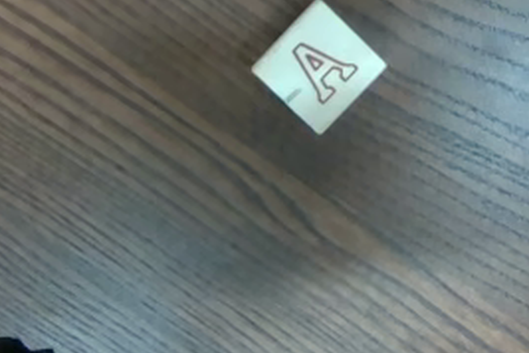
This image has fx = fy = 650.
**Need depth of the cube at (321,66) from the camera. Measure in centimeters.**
19.3

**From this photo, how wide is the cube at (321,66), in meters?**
0.029

